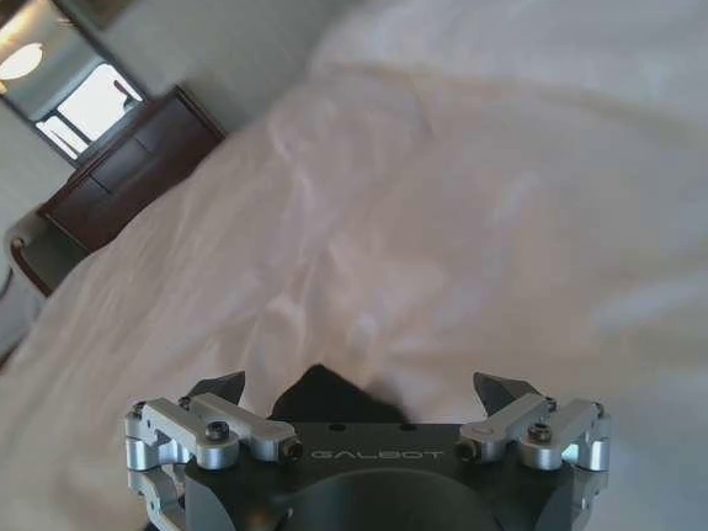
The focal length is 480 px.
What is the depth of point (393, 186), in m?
0.49
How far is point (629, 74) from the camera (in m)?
0.29
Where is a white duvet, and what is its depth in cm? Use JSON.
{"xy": [493, 186], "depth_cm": 36.4}
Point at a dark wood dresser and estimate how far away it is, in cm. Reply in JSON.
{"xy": [150, 153], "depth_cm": 292.7}
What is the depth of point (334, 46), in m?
1.22
